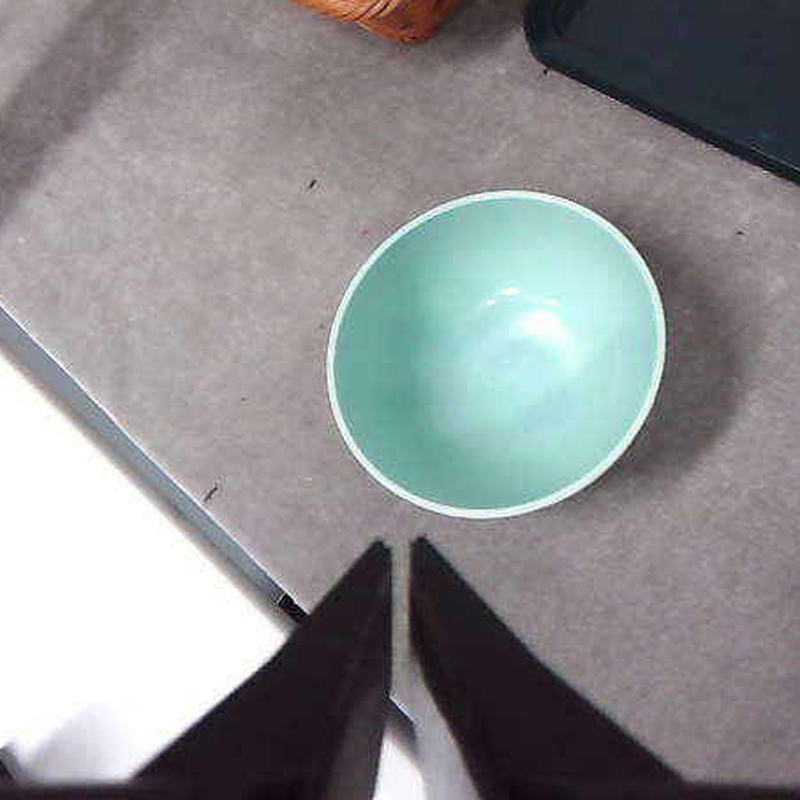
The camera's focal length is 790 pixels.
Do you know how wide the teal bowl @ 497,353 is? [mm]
about 119 mm

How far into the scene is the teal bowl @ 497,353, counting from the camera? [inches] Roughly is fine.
about 13 in

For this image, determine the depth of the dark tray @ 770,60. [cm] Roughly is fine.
about 33 cm

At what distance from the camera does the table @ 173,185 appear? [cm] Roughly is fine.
about 43 cm

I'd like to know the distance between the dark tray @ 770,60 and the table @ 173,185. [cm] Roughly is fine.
about 29 cm

